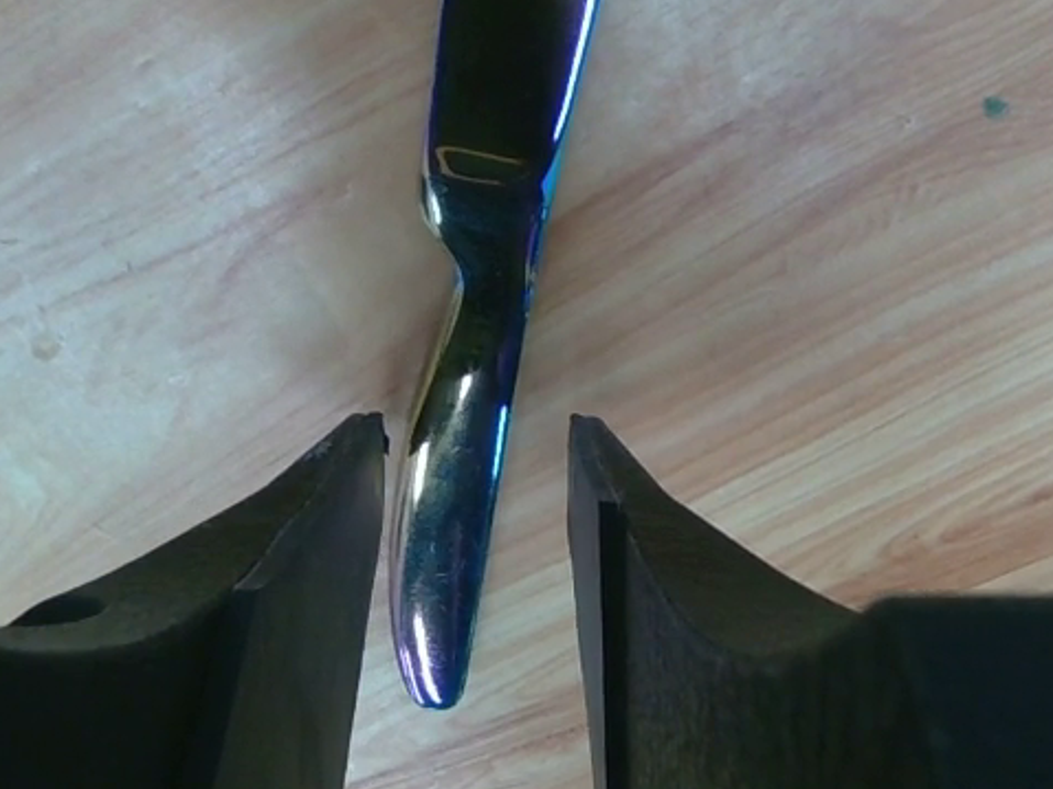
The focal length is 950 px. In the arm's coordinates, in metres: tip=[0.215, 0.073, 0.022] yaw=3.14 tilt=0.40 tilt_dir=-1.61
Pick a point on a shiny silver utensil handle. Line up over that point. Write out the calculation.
Shiny silver utensil handle: at (460, 423)
Spot straight below the gripper: (475, 433)
Error right in the picture ~ -0.003 m
Error up in the picture ~ 0.002 m
Picture right, in the arm's axes = (cos(yaw), sin(yaw)) = (cos(3.14), sin(3.14)) = (-1.000, 0.002)
Picture up, in the arm's axes = (-sin(yaw), cos(yaw)) = (-0.002, -1.000)
Move = error right * picture right + error up * picture up = -0.003 * (-1.000, 0.002) + 0.002 * (-0.002, -1.000) = (0.003, -0.002) m
Goal = tip + move = (0.215, 0.073) + (0.003, -0.002) = (0.218, 0.071) m
Length of the move = sqrt(0.003**2 + (-0.002)**2) = 0.004 m
Lined up to begin with (within 0.02 m)? 0.004 < 0.02, so yes
